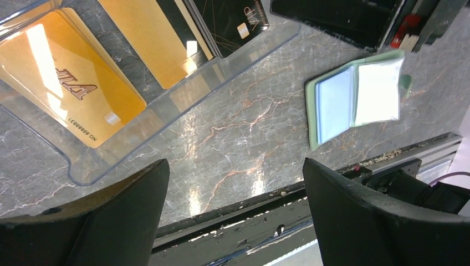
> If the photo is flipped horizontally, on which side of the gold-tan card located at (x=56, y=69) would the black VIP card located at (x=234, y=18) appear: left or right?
left
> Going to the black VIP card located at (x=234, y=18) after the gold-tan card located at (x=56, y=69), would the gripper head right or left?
right
